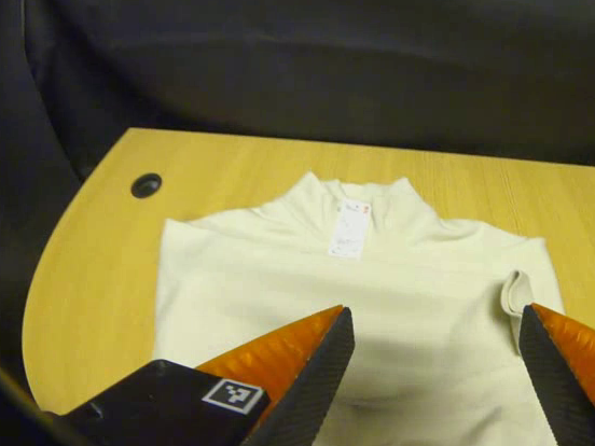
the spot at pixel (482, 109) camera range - 40.3 centimetres
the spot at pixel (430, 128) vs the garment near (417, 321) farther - The spot at pixel (430, 128)
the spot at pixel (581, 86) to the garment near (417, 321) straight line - 42.9 centimetres
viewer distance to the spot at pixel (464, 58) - 34.7 centimetres
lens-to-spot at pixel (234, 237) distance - 44.0 centimetres
